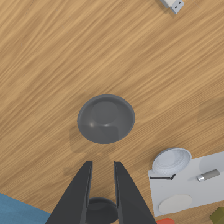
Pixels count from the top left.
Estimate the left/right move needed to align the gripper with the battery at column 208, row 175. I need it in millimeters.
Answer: Compared with the fingertips, the battery at column 208, row 175 sits off to the side by 252 mm right.
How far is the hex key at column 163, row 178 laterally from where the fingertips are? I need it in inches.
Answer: To be in line with the hex key at column 163, row 178, the fingertips should slide 5.6 in right.
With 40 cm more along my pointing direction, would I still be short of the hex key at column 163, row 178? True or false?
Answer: False.
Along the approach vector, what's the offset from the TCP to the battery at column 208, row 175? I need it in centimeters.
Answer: Along where the gripper points, the separation between its tips and the battery at column 208, row 175 is 19.5 cm.
